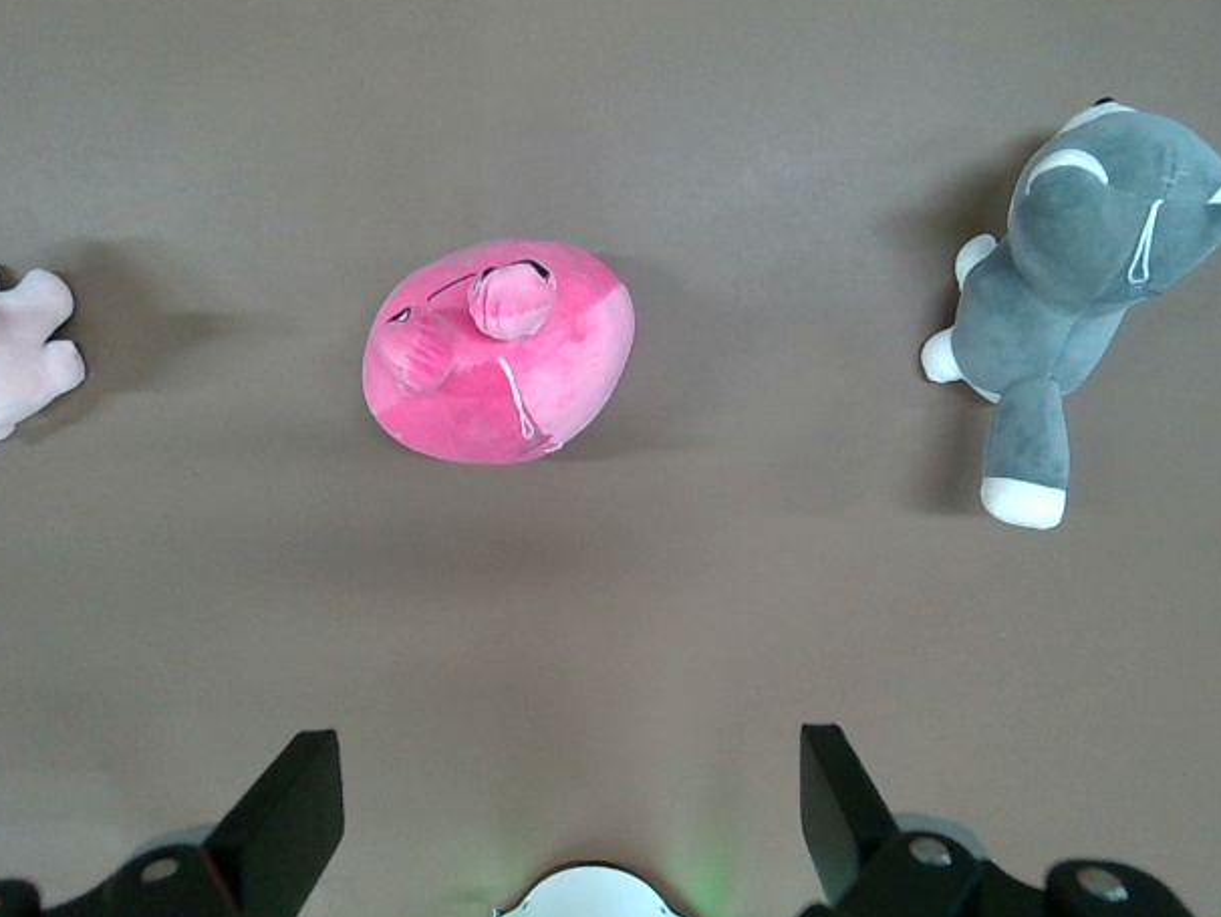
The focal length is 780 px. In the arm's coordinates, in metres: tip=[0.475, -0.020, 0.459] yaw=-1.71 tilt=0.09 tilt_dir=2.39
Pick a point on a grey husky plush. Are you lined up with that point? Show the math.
Grey husky plush: pixel (1127, 200)
Where the gripper would land: (634, 419)
Gap right in the image ≈ 0.282 m
Gap up in the image ≈ 0.144 m
Image right, in the arm's axes = (cos(yaw), sin(yaw)) = (cos(-1.71), sin(-1.71)) = (-0.139, -0.990)
Image up, in the arm's axes = (-sin(yaw), cos(yaw)) = (0.990, -0.139)
Move = gap right × image right + gap up × image up = 0.282 × (-0.139, -0.990) + 0.144 × (0.990, -0.139) = (0.103, -0.299) m
Goal = tip + move = (0.475, -0.020) + (0.103, -0.299) = (0.578, -0.319) m
Length of the move = √(0.103² + (-0.299)²) = 0.316 m
Lined up (within 0.02 m)? 0.316 ≥ 0.02, so no
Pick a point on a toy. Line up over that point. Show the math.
Toy: pixel (500, 347)
Where the gripper would land: (634, 419)
Gap right in the image ≈ -0.074 m
Gap up in the image ≈ 0.066 m
Image right, in the arm's axes = (cos(yaw), sin(yaw)) = (cos(-1.71), sin(-1.71)) = (-0.139, -0.990)
Image up, in the arm's axes = (-sin(yaw), cos(yaw)) = (0.990, -0.139)
Move = gap right × image right + gap up × image up = -0.074 × (-0.139, -0.990) + 0.066 × (0.990, -0.139) = (0.076, 0.064) m
Goal = tip + move = (0.475, -0.020) + (0.076, 0.064) = (0.551, 0.044) m
Length of the move = √(0.076² + 0.064²) = 0.099 m
Lined up before moving (within 0.02 m)? 0.099 ≥ 0.02, so no
